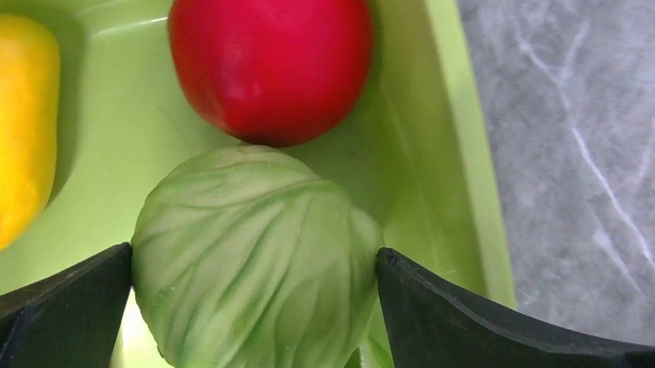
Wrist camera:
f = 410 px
### What's the minimum gripper opening that fits around the green cabbage at (256, 242)? Reply in plain English.
Just about 3.4 in.

### how far between the green cabbage at (256, 242) and the red tomato at (270, 33)
Reply in plain English.
Best guess: 2.7 in.

